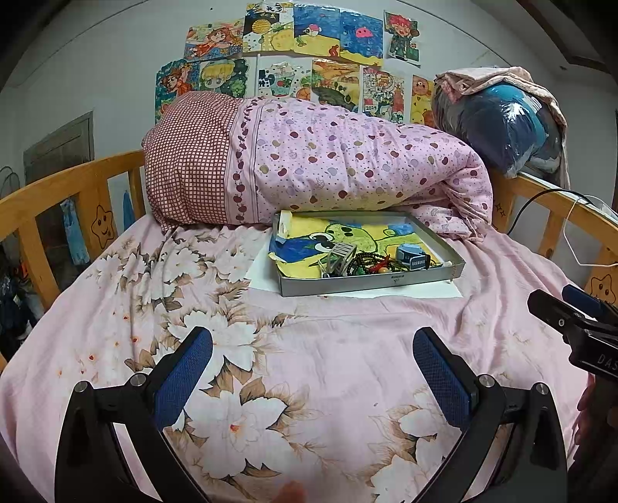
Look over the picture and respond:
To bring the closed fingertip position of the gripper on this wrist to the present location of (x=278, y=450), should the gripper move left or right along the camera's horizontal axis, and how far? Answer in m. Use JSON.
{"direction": "left", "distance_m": 0.027}

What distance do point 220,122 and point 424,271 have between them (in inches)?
21.29

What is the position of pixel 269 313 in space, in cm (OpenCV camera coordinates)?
(-5.5, 7.1, 31.3)

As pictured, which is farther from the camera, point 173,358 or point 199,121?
point 199,121

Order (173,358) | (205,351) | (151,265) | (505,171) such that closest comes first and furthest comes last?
1. (173,358)
2. (205,351)
3. (151,265)
4. (505,171)

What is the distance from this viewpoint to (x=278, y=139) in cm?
48.9

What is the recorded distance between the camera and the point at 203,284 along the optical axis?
1.151 feet

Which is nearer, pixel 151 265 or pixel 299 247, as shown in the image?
pixel 151 265

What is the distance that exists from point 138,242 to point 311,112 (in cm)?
52.9

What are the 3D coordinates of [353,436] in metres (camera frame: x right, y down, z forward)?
(0.038, 0.154, 0.165)

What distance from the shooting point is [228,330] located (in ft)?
0.909

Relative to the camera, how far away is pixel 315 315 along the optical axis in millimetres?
313

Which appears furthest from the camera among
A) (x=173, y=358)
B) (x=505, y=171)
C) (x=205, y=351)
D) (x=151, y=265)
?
(x=505, y=171)

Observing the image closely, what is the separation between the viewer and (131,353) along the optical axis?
0.647 ft

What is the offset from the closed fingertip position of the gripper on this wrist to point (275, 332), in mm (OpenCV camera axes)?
(-42, 53, 151)

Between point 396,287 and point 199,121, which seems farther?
point 199,121

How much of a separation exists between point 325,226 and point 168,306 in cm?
37.7

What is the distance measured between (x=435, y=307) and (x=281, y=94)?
3.737ft

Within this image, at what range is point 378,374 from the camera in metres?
0.231

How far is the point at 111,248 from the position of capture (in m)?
0.353

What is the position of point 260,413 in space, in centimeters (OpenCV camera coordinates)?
(-4.6, 14.1, 18.3)

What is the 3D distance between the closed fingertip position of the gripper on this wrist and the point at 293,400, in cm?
12.0

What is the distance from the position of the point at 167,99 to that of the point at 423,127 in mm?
1167

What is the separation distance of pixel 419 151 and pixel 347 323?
41.4 cm

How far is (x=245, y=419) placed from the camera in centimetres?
17.6

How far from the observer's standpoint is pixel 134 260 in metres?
0.368

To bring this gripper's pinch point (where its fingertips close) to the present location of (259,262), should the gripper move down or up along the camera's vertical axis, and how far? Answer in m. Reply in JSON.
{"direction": "up", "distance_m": 0.033}
